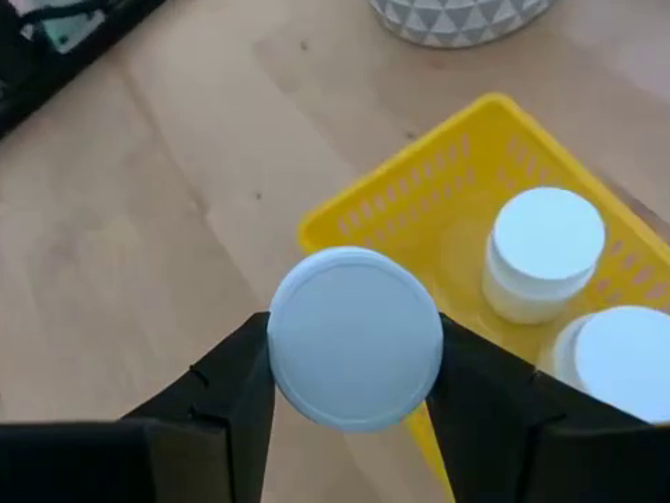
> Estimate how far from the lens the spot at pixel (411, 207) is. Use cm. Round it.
Maybe 24 cm.
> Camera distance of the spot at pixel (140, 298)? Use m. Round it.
Roughly 0.28 m.
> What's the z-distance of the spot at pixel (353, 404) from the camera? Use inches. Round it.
The camera is 3 in from the spot at pixel (353, 404).
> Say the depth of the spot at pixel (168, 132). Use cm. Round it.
Approximately 33 cm.
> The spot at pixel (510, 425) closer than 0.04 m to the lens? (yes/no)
no
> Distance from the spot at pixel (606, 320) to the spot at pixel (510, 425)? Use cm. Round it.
Somewhere around 10 cm.
